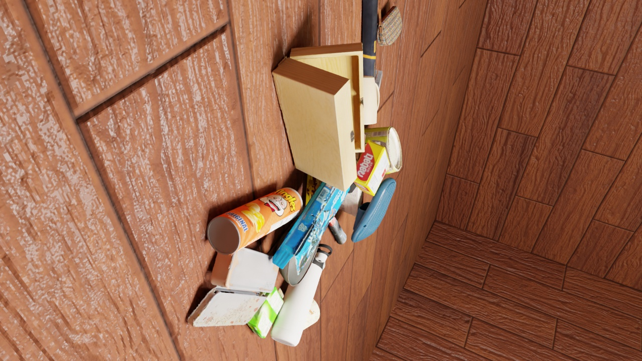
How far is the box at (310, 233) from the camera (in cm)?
91.7
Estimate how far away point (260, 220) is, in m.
0.76
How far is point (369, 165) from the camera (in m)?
1.02
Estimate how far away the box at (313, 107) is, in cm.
83.5
